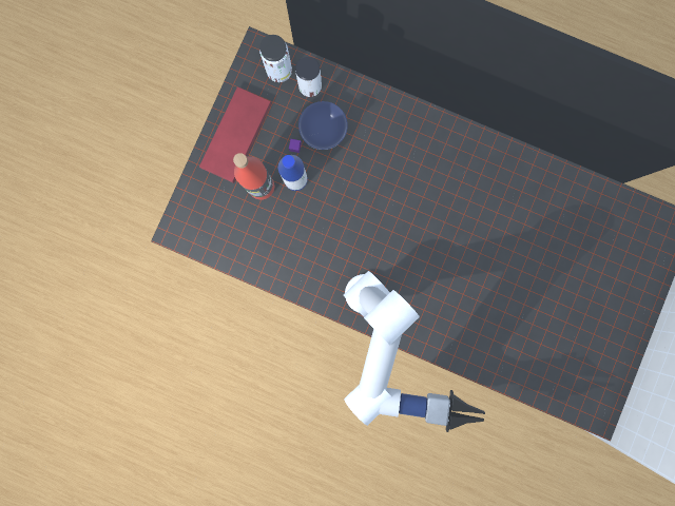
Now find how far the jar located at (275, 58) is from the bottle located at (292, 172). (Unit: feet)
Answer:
Around 1.0 feet
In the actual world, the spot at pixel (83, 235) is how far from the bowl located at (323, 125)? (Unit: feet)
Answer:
Around 4.0 feet
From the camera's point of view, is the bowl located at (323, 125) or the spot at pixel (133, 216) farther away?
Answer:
The spot at pixel (133, 216)
